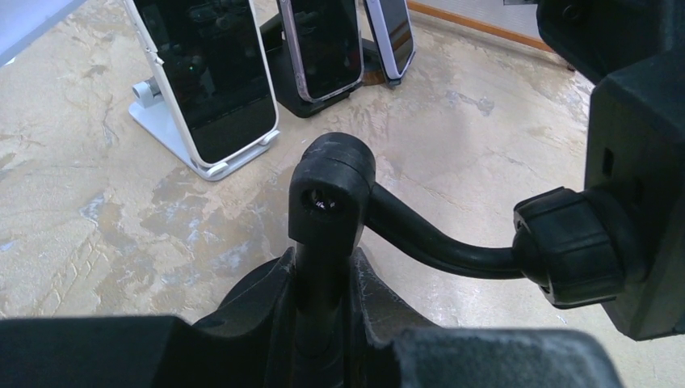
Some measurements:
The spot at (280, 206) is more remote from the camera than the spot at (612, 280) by 16.5 centimetres.
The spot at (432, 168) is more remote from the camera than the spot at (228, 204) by 5.7 centimetres.
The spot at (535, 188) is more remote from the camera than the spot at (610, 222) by 22.0 centimetres.
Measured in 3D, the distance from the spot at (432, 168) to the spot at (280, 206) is 13.8 centimetres.
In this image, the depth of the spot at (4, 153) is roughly 24.5 centimetres.
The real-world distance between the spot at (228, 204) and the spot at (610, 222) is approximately 22.1 centimetres.
